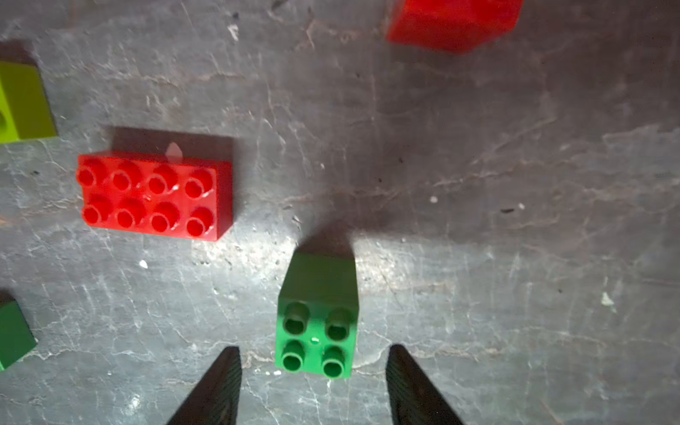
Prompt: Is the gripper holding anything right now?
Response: No, nothing is between its fingertips.

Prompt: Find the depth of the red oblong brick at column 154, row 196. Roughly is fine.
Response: 12 centimetres

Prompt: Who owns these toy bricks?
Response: I can't tell from the photo.

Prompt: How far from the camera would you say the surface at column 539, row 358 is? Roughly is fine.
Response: 16 centimetres

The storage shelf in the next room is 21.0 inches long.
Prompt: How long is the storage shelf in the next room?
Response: The storage shelf in the next room is 21.0 inches long.

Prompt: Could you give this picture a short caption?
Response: Colourful toy bricks lie scattered on a scuffed grey surface in front of a gripper.

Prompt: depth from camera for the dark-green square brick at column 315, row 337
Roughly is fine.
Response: 12 centimetres

